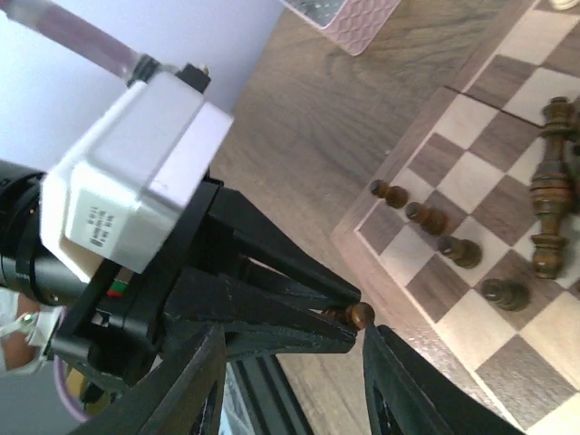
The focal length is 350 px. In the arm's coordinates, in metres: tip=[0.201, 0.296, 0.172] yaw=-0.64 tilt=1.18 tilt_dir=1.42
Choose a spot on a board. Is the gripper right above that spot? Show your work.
Board: at (466, 160)
Going straight down, the gripper lands at: (501, 378)
Gap right in the image ≈ 0.014 m (measured in the arm's xy plane; from this camera angle, the point appears left of the landing spot)
Gap up in the image ≈ 0.123 m
Image right, in the arm's axes = (cos(yaw), sin(yaw)) = (cos(-0.64), sin(-0.64)) = (0.802, -0.597)
Image up, in the arm's axes = (-sin(yaw), cos(yaw)) = (0.597, 0.802)
Move = gap right · image right + gap up · image up = 0.014 · (0.802, -0.597) + 0.123 · (0.597, 0.802) = (0.085, 0.090) m
Target = tip + move = (0.201, 0.296) + (0.085, 0.090) = (0.286, 0.386) m
Length of the move = √(0.085² + 0.090²) = 0.124 m
Lined up (within 0.02 m)? 0.124 ≥ 0.02, so no
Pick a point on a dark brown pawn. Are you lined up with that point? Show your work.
Dark brown pawn: at (464, 251)
Going straight down, the gripper lands at: (501, 378)
Gap right in the image ≈ 0.004 m
Gap up in the image ≈ 0.062 m
Image right, in the arm's axes = (cos(yaw), sin(yaw)) = (cos(-0.64), sin(-0.64)) = (0.802, -0.597)
Image up, in the arm's axes = (-sin(yaw), cos(yaw)) = (0.597, 0.802)
Move = gap right · image right + gap up · image up = 0.004 · (0.802, -0.597) + 0.062 · (0.597, 0.802) = (0.040, 0.047) m
Target = tip + move = (0.201, 0.296) + (0.040, 0.047) = (0.241, 0.343) m
Length of the move = √(0.040² + 0.047²) = 0.062 m
Lined up (within 0.02 m)? 0.062 ≥ 0.02, so no
